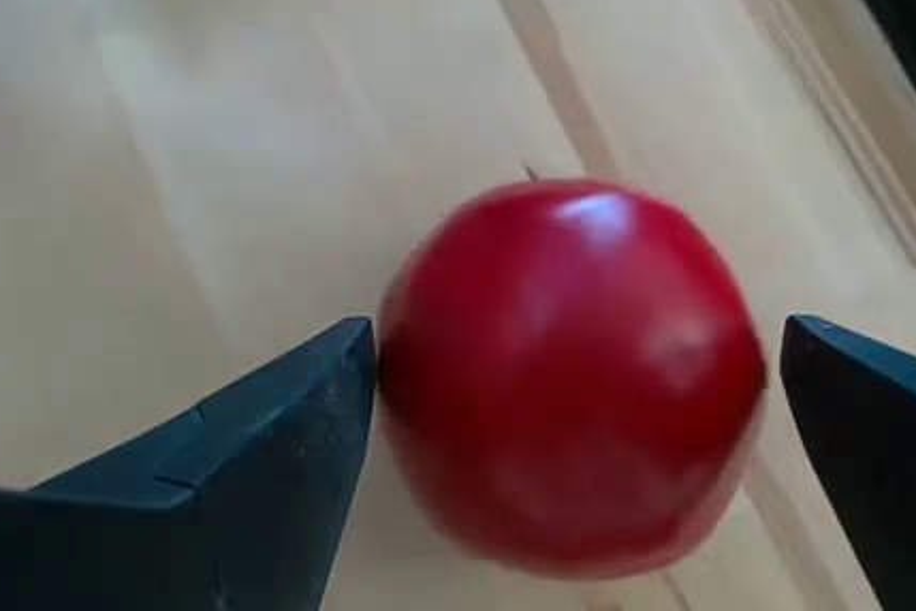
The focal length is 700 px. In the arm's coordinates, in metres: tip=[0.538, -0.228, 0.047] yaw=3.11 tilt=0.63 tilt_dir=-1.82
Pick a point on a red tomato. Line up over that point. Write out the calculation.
Red tomato: pixel (573, 372)
Where the gripper would land: (591, 348)
Gap right in the image ~ -0.005 m
Gap up in the image ~ -0.004 m
Image right, in the arm's axes = (cos(yaw), sin(yaw)) = (cos(3.11), sin(3.11)) = (-1.000, 0.032)
Image up, in the arm's axes = (-sin(yaw), cos(yaw)) = (-0.032, -1.000)
Move = gap right * image right + gap up * image up = -0.005 * (-1.000, 0.032) + (-0.004) * (-0.032, -1.000) = (0.005, 0.004) m
Goal = tip + move = (0.538, -0.228) + (0.005, 0.004) = (0.543, -0.224) m
Length of the move = sqrt(0.005**2 + 0.004**2) = 0.006 m
Lined up before moving (within 0.02 m)? 0.006 < 0.02, so yes
